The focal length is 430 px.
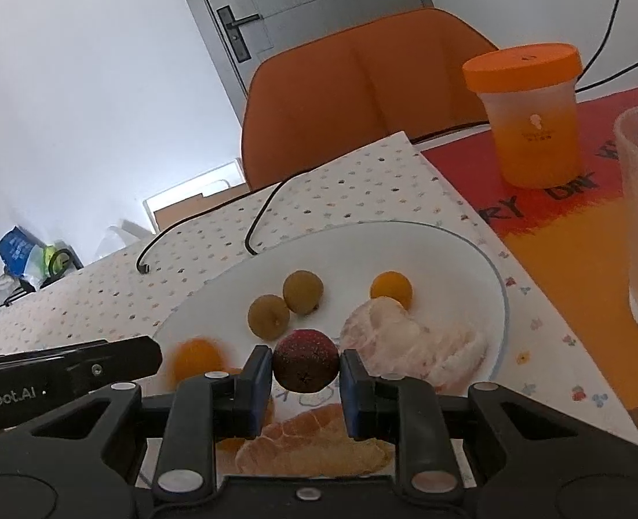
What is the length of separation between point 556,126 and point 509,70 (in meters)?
0.059

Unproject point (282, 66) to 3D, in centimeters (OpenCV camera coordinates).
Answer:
(-6.1, -32.6, 68.3)

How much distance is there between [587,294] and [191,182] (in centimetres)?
170.8

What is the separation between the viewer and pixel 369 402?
9.6 centimetres

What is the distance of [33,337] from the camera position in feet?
1.435

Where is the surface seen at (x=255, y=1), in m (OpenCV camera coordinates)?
(-0.233, -0.969, 1.416)

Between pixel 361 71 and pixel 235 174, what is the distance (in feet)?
3.671

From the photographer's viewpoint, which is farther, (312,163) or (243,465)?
(312,163)

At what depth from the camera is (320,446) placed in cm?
16.6

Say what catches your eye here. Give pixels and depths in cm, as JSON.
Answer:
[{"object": "dark red fruit", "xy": [305, 360], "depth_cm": 13.3}, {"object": "orange chair", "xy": [365, 55], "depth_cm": 68.6}]

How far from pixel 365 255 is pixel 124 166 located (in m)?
1.698

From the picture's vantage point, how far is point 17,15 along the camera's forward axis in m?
1.315

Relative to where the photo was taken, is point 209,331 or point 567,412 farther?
point 209,331

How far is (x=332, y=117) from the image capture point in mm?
686

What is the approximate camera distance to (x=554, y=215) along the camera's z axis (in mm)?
287

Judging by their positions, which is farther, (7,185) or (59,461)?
(7,185)

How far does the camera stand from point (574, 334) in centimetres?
18.6

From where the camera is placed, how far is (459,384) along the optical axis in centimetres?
16.1
